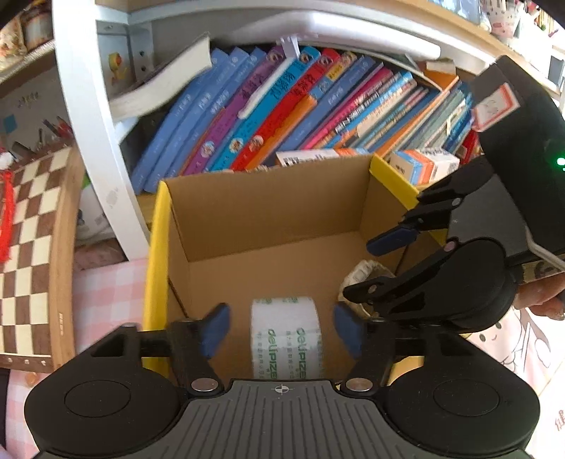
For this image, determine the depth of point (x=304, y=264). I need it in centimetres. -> 31.2 cm.
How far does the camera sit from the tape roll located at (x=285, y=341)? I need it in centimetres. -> 14.0 cm.
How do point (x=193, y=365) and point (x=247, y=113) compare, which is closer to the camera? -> Point (x=193, y=365).
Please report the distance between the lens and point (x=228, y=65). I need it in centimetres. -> 26.5 cm.
